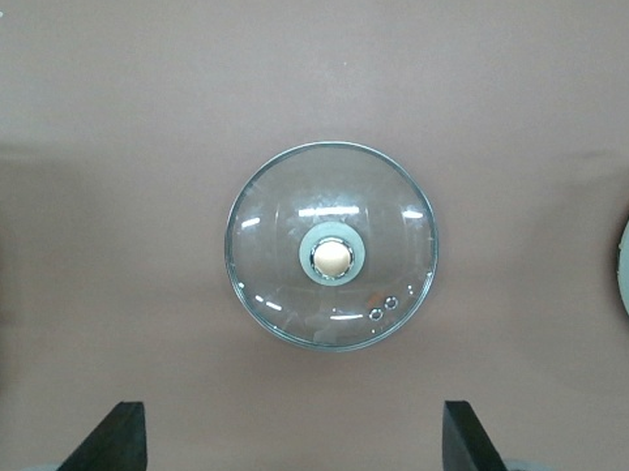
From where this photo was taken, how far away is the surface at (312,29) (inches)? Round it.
21 in
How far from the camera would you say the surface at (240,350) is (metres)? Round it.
0.59 m
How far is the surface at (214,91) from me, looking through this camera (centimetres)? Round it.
55 cm
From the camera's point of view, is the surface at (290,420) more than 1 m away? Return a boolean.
False
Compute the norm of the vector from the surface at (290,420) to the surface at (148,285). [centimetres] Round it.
23 cm
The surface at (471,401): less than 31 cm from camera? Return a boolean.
False
